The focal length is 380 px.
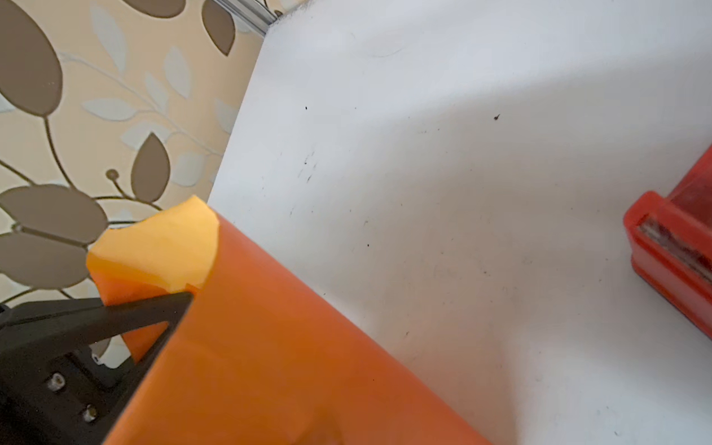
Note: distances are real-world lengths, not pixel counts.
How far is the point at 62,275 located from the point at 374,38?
591mm

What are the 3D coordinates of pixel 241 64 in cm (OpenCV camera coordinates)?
(-21.9, -28.3, 77.4)

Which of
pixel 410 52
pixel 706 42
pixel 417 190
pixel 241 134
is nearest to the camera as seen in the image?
pixel 706 42

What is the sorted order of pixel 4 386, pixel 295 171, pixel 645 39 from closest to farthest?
pixel 4 386 → pixel 645 39 → pixel 295 171

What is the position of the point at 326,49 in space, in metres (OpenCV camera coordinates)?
(-0.035, -0.208, 0.513)

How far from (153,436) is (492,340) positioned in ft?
0.58

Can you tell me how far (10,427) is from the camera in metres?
0.16

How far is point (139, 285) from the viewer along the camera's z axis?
18.3 cm

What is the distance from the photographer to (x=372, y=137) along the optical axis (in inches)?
14.49

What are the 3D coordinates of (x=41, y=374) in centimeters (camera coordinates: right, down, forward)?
(-13.4, 6.1, 16.5)

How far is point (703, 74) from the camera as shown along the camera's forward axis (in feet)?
0.58

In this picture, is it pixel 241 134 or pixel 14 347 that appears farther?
pixel 241 134

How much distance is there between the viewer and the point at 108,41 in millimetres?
647

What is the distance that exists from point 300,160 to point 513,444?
1.195ft

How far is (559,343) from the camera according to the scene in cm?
18.2

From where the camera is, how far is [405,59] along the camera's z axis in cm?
37.1

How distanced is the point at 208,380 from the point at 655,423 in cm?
17.4

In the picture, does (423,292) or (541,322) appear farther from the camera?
(423,292)

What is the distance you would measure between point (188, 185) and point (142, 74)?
18.1cm

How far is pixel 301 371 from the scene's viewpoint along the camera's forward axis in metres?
0.10

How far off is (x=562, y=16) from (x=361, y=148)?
0.624 ft

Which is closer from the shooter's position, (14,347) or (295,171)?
(14,347)

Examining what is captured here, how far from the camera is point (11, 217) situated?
589mm
